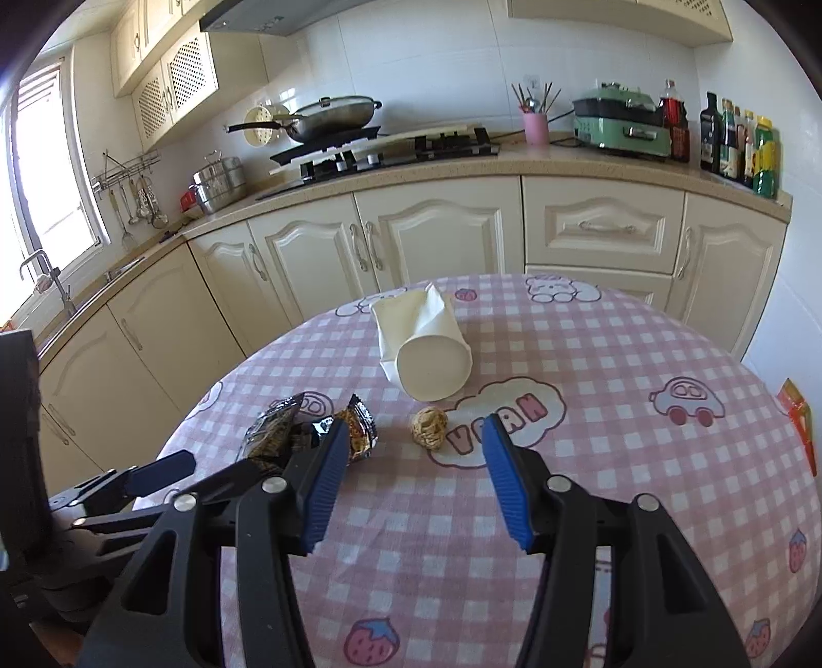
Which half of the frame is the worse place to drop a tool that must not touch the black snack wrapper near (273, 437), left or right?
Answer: left
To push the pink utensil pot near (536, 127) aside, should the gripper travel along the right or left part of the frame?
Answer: right
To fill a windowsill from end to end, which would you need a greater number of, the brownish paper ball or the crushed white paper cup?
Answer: the brownish paper ball
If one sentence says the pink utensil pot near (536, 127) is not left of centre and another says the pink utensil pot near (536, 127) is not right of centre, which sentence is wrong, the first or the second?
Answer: the second
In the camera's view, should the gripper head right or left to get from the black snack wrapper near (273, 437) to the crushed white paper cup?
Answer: right
